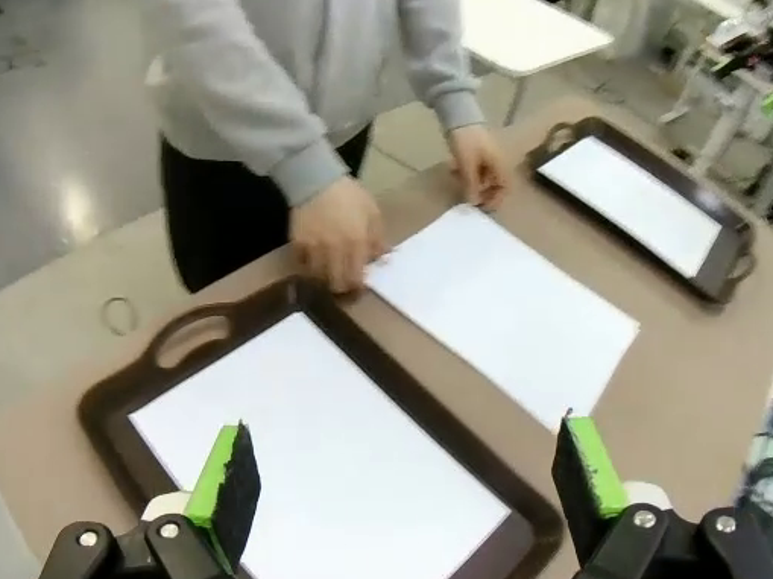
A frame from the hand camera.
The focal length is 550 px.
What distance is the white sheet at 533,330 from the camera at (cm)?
63.3
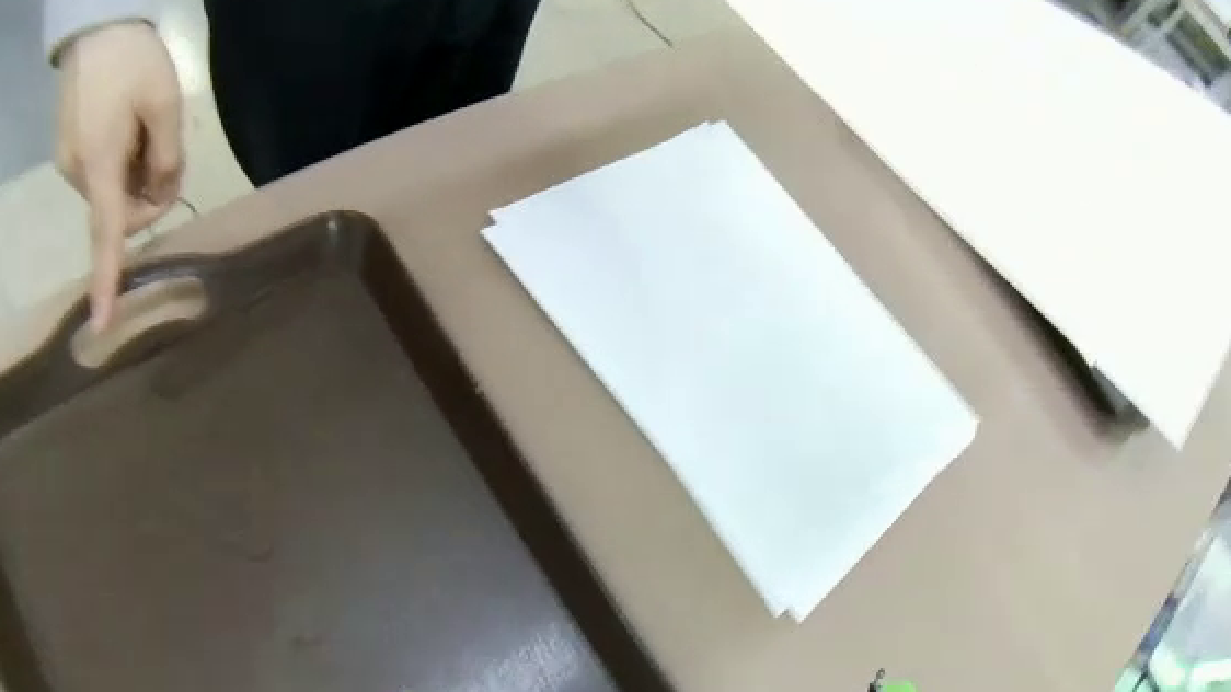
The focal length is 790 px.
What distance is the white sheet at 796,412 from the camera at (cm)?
48.5
